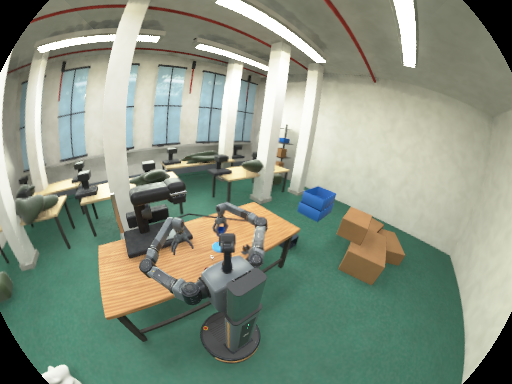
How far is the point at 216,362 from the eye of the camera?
1063mm

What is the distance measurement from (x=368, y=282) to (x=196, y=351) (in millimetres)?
2711

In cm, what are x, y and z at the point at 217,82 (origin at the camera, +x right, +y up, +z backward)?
(-146.5, 416.6, -543.9)

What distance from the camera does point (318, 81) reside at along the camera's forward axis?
4.08 meters

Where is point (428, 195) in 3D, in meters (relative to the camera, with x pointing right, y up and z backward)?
(4.965, -0.101, -3.093)

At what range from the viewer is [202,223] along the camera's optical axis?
2.08 metres

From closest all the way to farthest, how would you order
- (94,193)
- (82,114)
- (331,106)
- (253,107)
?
(94,193) → (82,114) → (331,106) → (253,107)

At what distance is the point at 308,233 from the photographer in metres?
3.50

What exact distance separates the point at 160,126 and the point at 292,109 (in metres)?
4.90

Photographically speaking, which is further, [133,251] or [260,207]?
[260,207]

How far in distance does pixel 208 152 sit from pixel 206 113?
1.97 meters

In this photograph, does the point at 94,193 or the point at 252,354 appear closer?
the point at 252,354

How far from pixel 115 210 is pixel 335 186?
19.331 ft

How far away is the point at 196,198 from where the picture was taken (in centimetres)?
437.1

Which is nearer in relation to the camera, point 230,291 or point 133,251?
point 230,291

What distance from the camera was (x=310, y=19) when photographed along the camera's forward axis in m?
1.88

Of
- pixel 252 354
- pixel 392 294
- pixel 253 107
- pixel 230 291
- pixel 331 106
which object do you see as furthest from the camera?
pixel 253 107

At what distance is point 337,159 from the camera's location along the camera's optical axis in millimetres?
5203

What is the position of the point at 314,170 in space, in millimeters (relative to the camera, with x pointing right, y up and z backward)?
(2139, 786, -5944)

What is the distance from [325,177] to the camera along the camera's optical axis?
223.20 inches

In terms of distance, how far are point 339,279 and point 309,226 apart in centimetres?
159.9

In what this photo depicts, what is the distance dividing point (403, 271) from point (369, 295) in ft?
4.30

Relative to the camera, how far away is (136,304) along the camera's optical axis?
88.3cm
